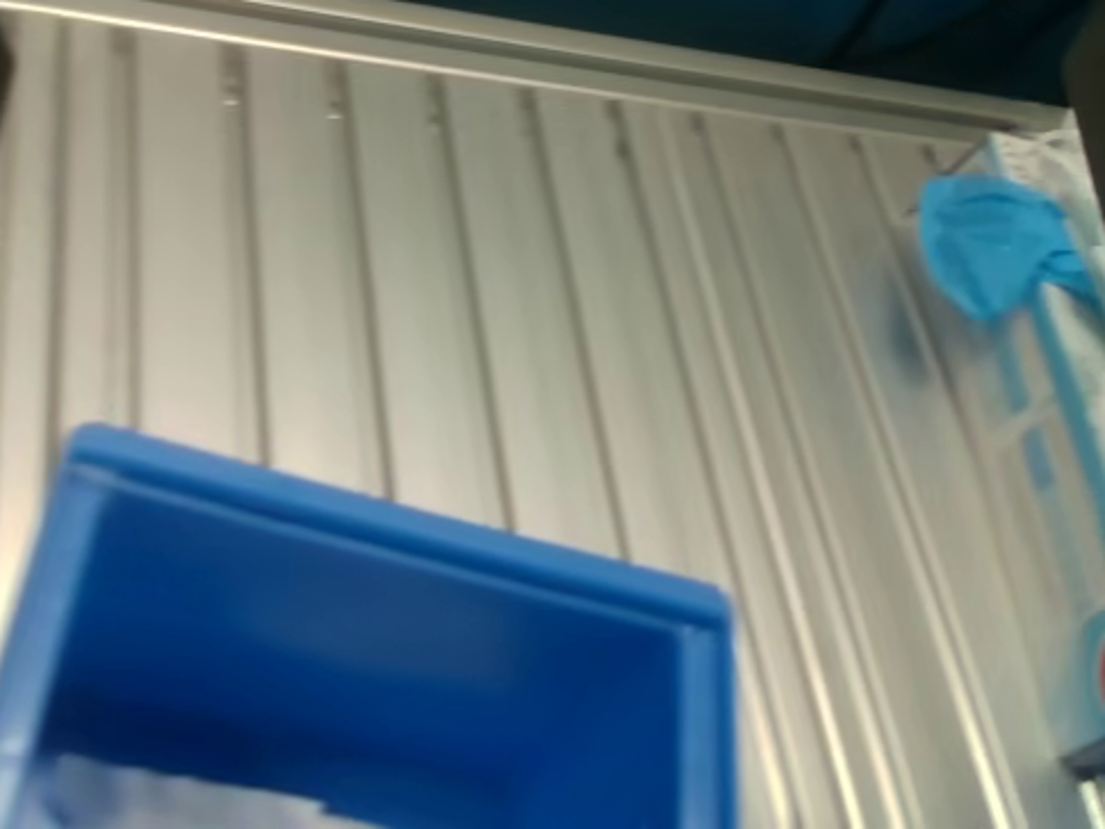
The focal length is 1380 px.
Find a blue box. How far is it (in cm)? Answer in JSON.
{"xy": [242, 625], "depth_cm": 33.2}
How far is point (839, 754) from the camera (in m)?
0.45
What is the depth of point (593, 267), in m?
0.53
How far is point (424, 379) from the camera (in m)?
0.47
